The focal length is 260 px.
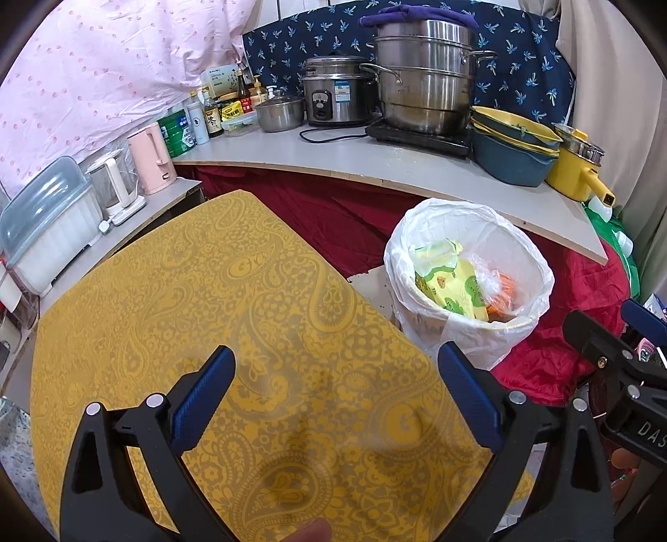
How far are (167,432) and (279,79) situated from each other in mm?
1383

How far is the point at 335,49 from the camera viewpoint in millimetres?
745

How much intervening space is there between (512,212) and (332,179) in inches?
14.86

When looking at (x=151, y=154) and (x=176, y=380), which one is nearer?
(x=176, y=380)

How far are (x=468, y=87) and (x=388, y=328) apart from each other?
2.012 feet

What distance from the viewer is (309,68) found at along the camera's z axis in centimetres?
64.0

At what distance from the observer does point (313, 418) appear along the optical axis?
8.18 inches

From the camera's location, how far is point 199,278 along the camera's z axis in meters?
0.35

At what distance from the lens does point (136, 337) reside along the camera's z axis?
0.896 feet

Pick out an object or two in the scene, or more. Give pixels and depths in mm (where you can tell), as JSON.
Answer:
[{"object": "yellow-green wipes pack", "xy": [452, 288], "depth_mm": 343}, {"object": "yellow-clothed table", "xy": [209, 317], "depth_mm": 295}, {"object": "clear plastic bag", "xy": [471, 329]}]

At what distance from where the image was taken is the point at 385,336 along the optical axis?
0.26 m

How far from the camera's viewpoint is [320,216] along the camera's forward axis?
747mm

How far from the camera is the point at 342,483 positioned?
0.529 ft

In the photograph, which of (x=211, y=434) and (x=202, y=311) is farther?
(x=202, y=311)

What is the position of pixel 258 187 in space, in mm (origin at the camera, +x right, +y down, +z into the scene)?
(-240, -262, 754)

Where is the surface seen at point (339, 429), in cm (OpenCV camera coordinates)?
(0.4, 14.2, 19.8)

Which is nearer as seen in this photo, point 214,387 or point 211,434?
point 214,387

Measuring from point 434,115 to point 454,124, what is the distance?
2.55 inches
